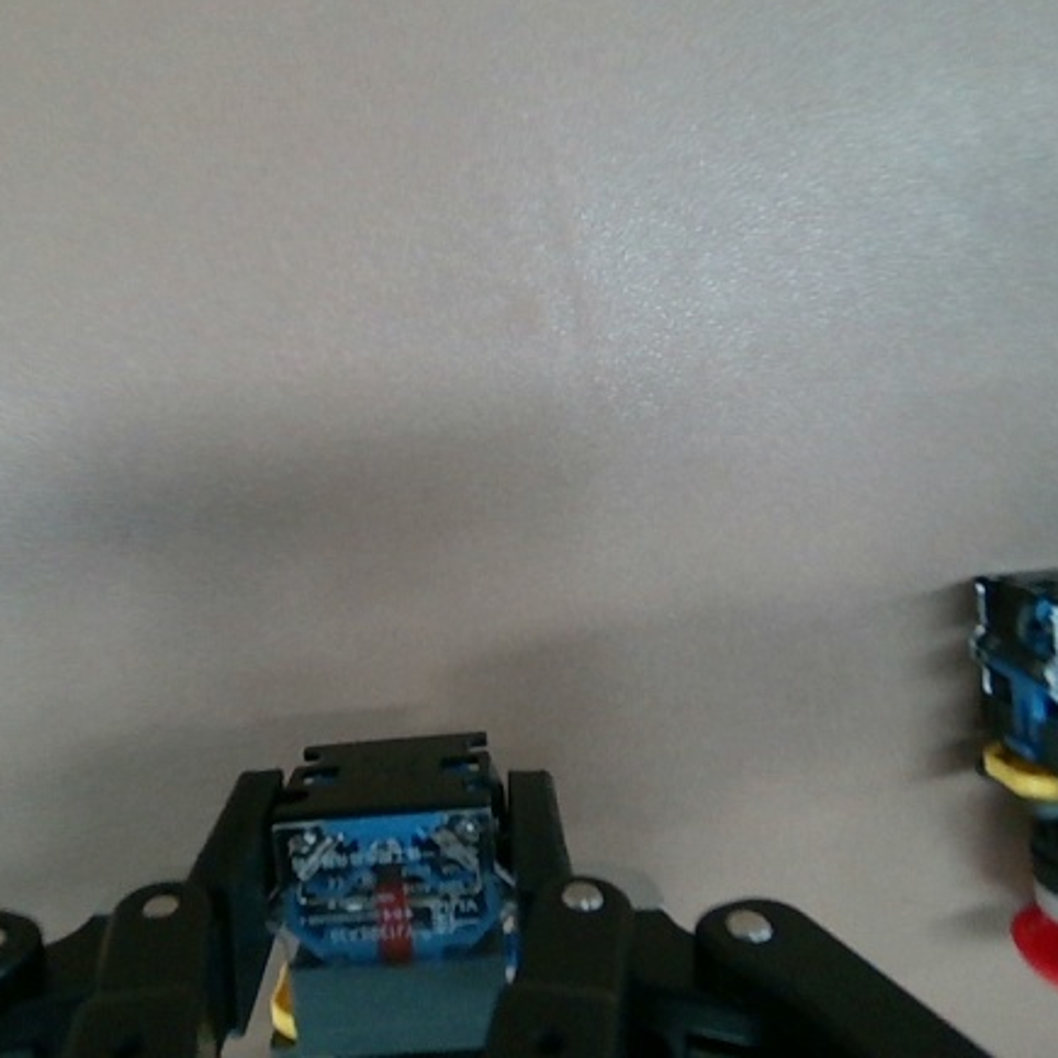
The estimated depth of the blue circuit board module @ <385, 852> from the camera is 13.7 cm.
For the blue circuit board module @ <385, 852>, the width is 3.2 cm.
